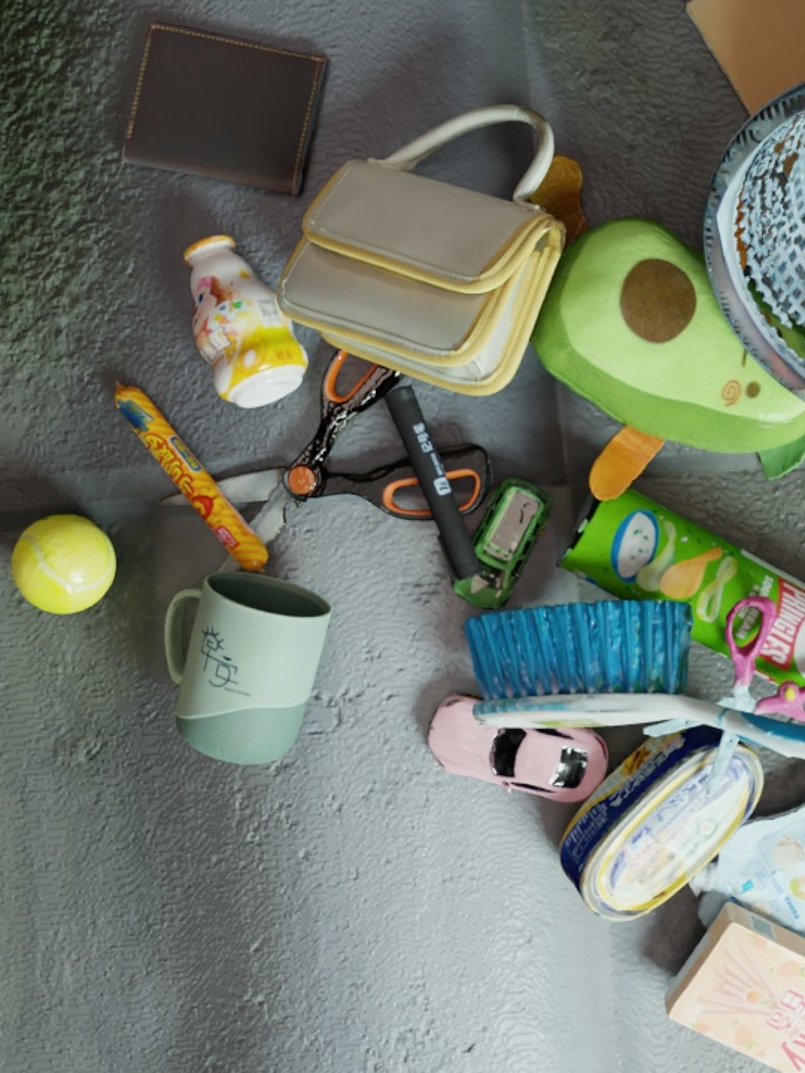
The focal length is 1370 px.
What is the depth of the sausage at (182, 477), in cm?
90.6
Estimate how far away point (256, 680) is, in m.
0.851
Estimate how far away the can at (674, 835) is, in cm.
89.7
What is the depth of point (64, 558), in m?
0.867
